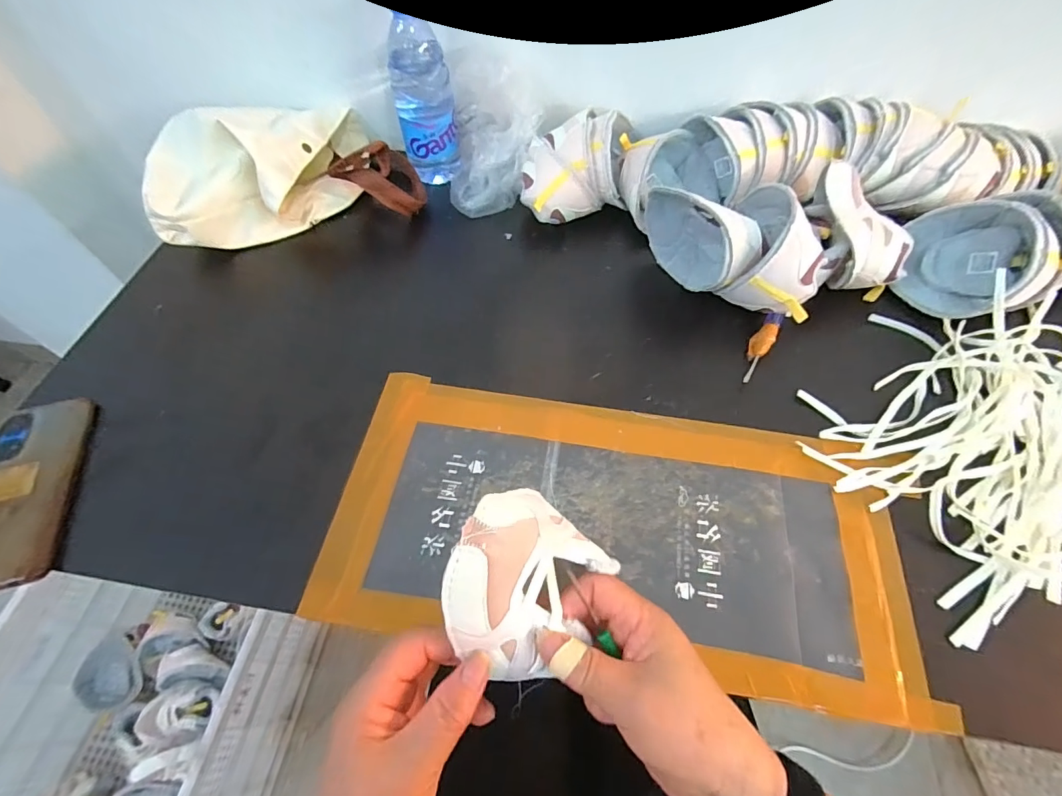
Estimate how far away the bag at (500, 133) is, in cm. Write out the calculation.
Edges: (483, 51), (488, 216)
Actual span ~ 19.8 cm
Apparent span = sqrt((488 - 483)**2 + (216 - 51)**2) = 165 px
Focal length ~ 460 px
Depth = focal length * actual span / apparent span = 460 * 19.8 / 165 = 55.2 cm
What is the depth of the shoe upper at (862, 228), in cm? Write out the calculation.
Edges: (844, 161), (844, 290)
Actual span ~ 13.0 cm
Apparent span = 290 - 161 = 129 px
Depth = focal length * actual span / apparent span = 460 * 13.0 / 129 = 46.4 cm
